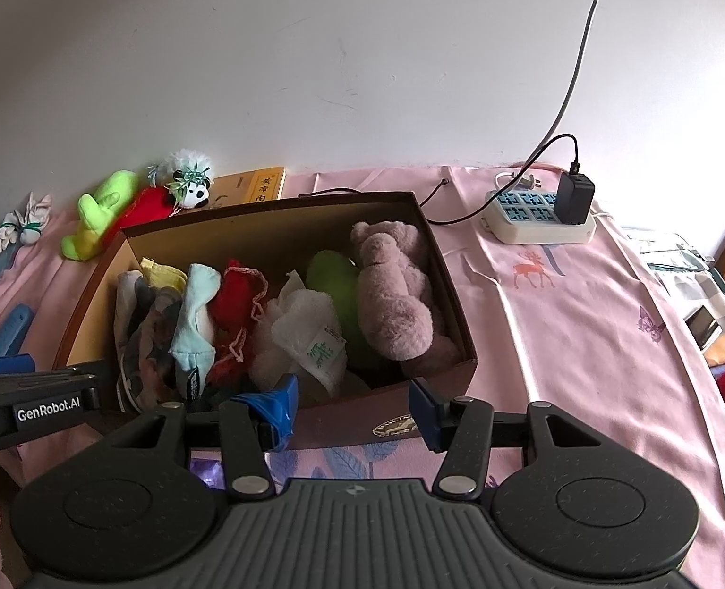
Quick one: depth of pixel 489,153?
~60.1 cm
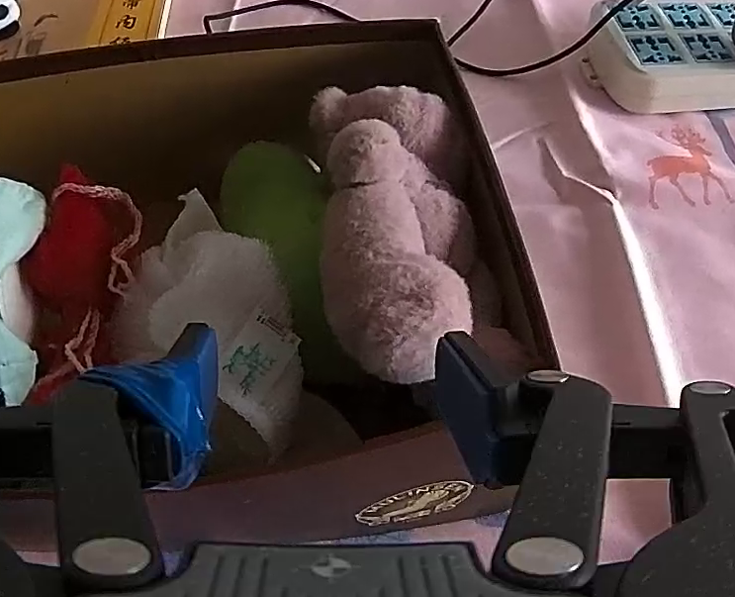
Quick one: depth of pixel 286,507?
~23.8 cm
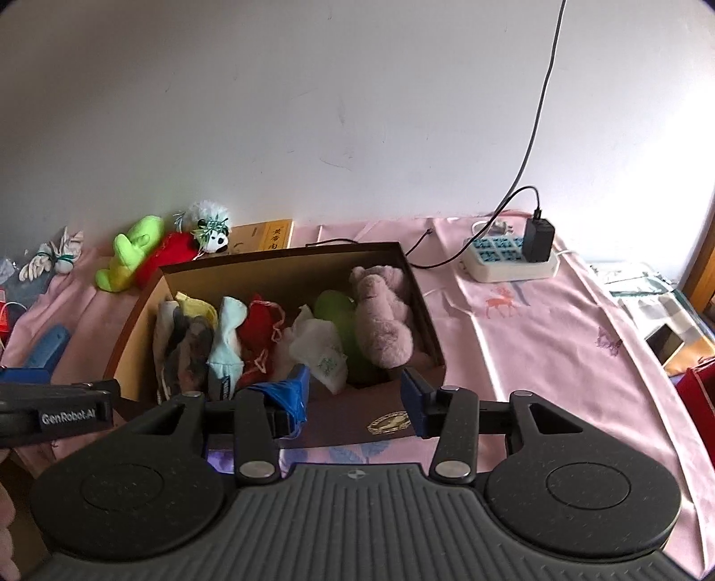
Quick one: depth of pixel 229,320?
~30.1 cm
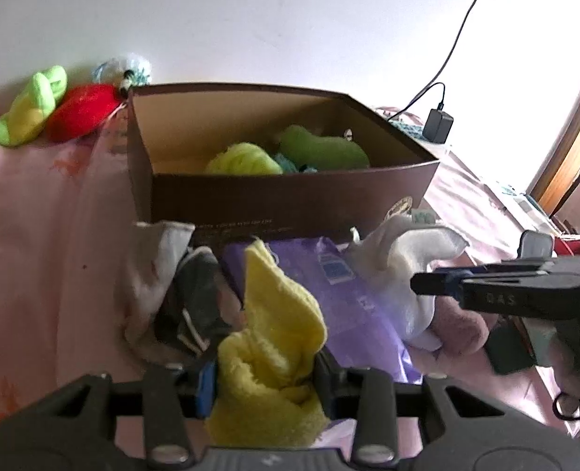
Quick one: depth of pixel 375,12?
~67.4 cm
